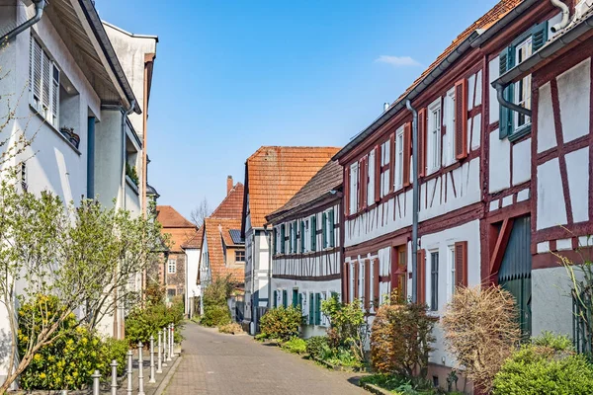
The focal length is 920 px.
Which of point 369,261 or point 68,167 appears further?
point 369,261

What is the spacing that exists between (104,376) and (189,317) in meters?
63.3

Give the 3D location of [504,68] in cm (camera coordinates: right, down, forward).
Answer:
(326, -202, 1441)

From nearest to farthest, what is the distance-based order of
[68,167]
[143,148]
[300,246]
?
[68,167], [143,148], [300,246]

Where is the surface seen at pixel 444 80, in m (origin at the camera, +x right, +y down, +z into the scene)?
(2.85, -2.26, 17.75)

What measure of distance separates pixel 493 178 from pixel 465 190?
1.61m

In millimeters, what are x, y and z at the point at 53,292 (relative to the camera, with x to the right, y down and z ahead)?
(-3870, 1521, 14680)

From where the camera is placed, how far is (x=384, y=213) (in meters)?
23.3

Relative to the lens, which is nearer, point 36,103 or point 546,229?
point 546,229

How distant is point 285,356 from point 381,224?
7.50 m

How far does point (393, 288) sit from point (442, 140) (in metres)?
5.26

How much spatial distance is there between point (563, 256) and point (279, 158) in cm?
4064

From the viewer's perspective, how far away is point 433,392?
16.1 metres

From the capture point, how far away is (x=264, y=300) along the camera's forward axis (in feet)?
159

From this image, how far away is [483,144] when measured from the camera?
1520 cm

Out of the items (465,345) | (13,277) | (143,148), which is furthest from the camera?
(143,148)

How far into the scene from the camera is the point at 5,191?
10047 mm

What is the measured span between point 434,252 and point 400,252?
11.3ft

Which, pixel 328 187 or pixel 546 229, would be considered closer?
pixel 546 229

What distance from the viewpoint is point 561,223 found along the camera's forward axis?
11.2m

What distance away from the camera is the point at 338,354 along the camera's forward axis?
25.1 m

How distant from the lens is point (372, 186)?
82.2 feet

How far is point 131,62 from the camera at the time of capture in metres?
31.0
